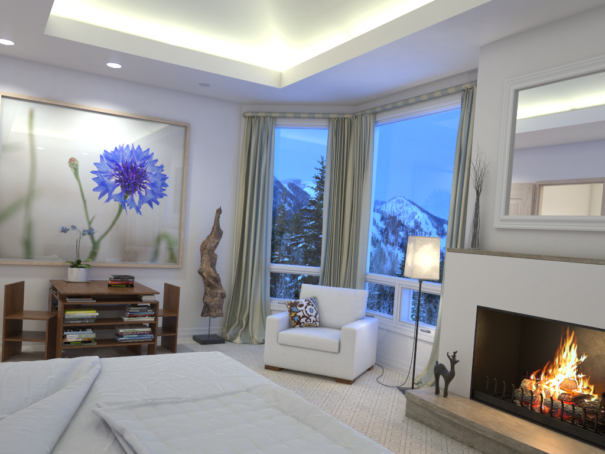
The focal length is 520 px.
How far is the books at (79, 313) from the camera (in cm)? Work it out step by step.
Edge pixels: (64, 313), (98, 312)
Actual size ≈ 26.4 cm
Size in the image = sqrt((98 - 64)^2 + (313 - 312)^2) = 34 px
Distance = focal length * actual size / size in the image = 520 * 26.4 / 34 = 403.8 cm
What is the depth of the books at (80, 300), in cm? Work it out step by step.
Edge pixels: (65, 299), (95, 300)
Actual size ≈ 23.7 cm
Size in the image = sqrt((95 - 65)^2 + (300 - 299)^2) = 30 px
Distance = focal length * actual size / size in the image = 520 * 23.7 / 30 = 410.8 cm
